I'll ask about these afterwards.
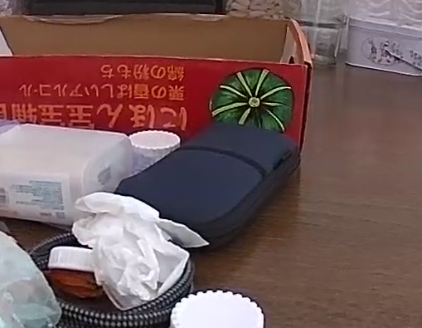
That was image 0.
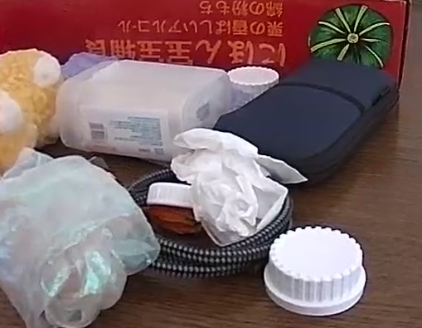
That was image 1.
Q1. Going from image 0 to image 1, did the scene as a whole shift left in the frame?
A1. No

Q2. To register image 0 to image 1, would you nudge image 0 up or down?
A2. Up

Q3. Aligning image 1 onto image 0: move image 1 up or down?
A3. Down

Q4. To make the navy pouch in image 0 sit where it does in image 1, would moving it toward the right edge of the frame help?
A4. Yes

